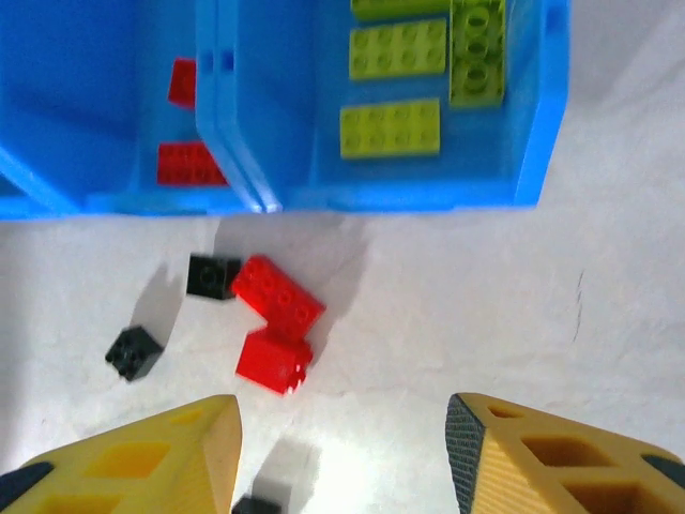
In the image, the sideways direction away from the green brick seen at (x=476, y=20) for the gripper is left.
The vertical direction in the picture that takes the lime-green lego seen at (x=400, y=129) to the green brick seen at (x=476, y=20) is up.
The gripper is, relative to the lime-green lego seen at (x=400, y=129) in this image, on the left.
